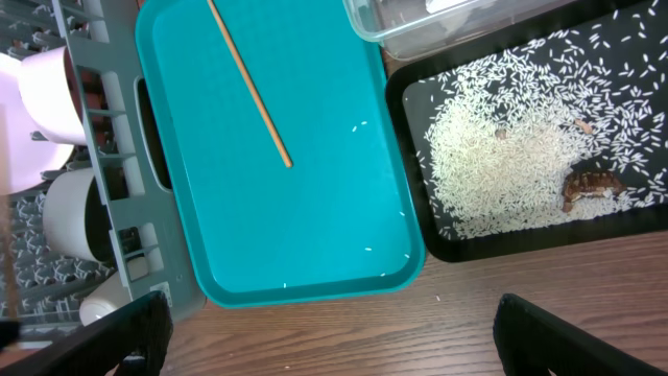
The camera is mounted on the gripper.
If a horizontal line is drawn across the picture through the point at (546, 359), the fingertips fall above it.
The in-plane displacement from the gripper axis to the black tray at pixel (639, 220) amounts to 25.5 centimetres right and 7.0 centimetres down.
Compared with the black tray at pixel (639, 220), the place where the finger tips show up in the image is lower.
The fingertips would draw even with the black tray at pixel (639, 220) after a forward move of 17.2 centimetres.
